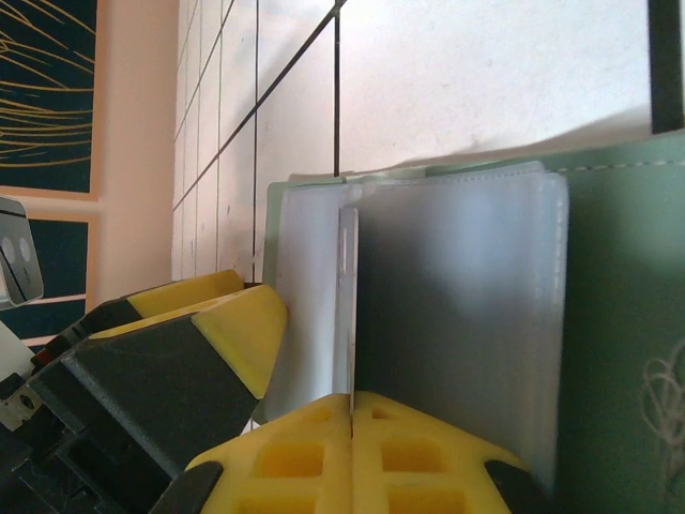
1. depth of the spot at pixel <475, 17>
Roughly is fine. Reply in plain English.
The camera sees the spot at pixel <475, 17> at a depth of 89 millimetres.
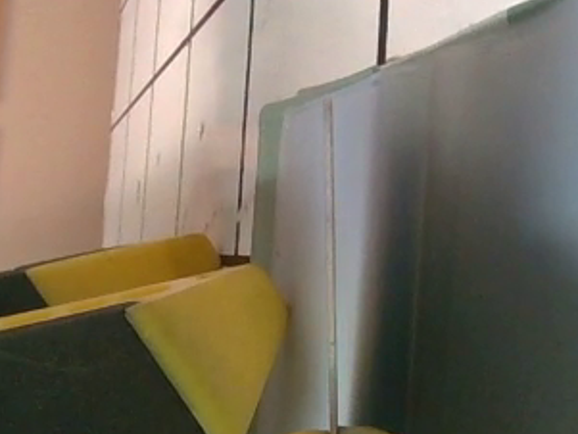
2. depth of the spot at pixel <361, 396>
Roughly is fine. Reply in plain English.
The camera sees the spot at pixel <361, 396> at a depth of 141 millimetres.
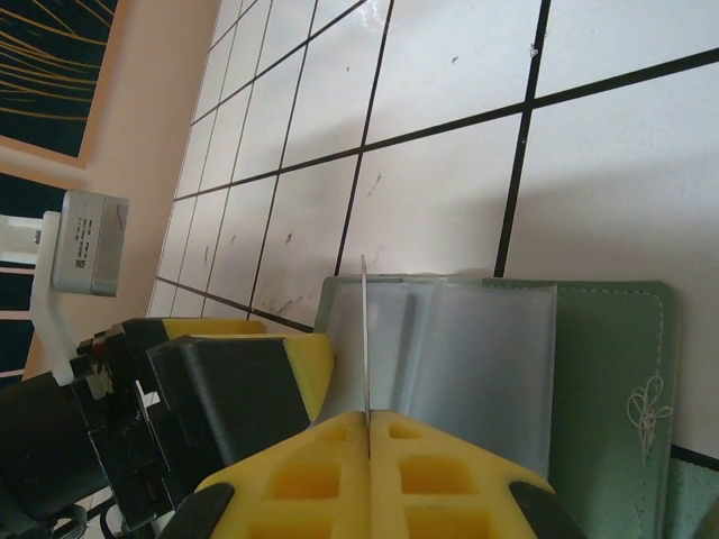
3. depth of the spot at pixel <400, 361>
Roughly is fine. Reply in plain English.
The camera sees the spot at pixel <400, 361> at a depth of 170 millimetres.
